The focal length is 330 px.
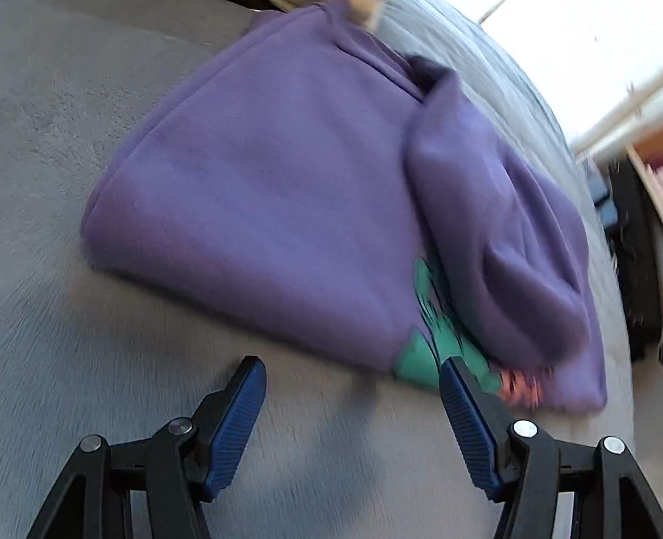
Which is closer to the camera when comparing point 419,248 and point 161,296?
point 161,296

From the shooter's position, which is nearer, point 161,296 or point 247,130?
point 161,296

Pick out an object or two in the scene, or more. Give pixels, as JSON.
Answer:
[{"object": "black bag", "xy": [633, 259]}, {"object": "bed cover", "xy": [31, 131]}]

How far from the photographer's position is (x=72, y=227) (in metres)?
0.093

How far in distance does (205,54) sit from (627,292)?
1.356 metres

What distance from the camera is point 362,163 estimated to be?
17.6cm

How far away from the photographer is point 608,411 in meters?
0.306

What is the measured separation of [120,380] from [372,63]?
0.891ft

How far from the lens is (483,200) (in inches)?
6.79

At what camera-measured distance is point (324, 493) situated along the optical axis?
0.345ft

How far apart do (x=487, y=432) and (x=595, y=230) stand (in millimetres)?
855

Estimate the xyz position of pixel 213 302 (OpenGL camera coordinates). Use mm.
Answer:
(-42, -11, -111)

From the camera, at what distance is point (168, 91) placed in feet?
0.474

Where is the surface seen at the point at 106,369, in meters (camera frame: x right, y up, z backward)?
(-0.072, -0.031, -0.083)

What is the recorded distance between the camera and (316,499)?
0.103 m

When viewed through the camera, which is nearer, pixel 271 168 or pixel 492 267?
pixel 271 168

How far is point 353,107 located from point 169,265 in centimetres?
15.2

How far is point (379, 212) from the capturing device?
0.169 m
